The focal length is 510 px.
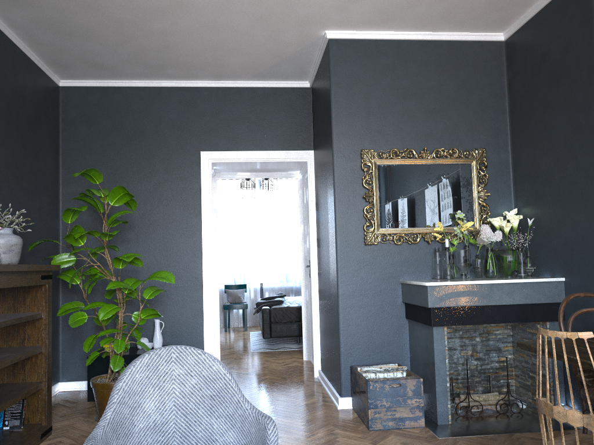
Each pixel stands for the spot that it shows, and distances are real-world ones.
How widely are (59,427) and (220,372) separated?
2.40 metres

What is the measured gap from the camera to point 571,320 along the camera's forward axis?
106 inches

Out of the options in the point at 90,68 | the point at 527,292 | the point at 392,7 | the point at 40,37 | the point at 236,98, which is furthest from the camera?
the point at 236,98

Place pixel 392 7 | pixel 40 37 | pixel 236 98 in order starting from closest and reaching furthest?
pixel 392 7, pixel 40 37, pixel 236 98

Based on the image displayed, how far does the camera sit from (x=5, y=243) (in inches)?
124

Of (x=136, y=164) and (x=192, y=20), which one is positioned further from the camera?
(x=136, y=164)

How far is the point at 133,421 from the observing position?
1863mm

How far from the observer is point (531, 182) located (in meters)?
3.98

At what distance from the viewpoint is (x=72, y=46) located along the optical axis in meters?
4.29

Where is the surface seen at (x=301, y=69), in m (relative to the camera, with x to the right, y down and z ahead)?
(0.04, -1.56, 4.95)

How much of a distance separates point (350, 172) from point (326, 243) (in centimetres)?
75

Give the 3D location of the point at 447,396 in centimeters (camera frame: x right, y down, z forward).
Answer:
(103, 113, 351)

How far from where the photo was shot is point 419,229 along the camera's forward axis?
4116 millimetres

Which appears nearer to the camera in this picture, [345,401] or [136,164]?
[345,401]

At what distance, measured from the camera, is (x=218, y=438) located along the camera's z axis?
1.96 metres

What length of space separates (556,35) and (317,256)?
2.76 metres

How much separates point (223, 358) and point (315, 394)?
7.03 ft

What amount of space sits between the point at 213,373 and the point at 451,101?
3.21 meters

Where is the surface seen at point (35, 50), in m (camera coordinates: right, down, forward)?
(-2.21, -1.53, 4.35)

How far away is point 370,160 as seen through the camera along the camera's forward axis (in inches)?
162

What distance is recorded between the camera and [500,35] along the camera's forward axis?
14.1 ft

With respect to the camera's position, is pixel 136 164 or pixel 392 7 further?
pixel 136 164

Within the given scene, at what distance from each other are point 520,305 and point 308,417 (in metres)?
1.70
